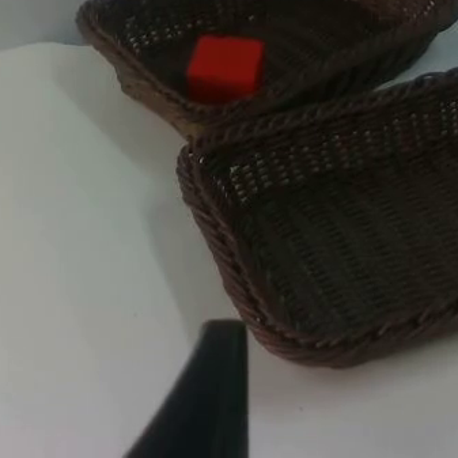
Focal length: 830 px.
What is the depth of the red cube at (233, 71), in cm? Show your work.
Physical span ≈ 5.3 cm
Endpoints: (188, 68), (261, 73)
Apparent span = sqrt((261 - 188)^2 + (73 - 68)^2) = 73 px
Distance from the camera = focal length * physical span / apparent span = 830 * 5.3 / 73 = 60.3 cm
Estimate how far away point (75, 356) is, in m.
0.50
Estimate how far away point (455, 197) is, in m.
0.57
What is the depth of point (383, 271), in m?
0.53
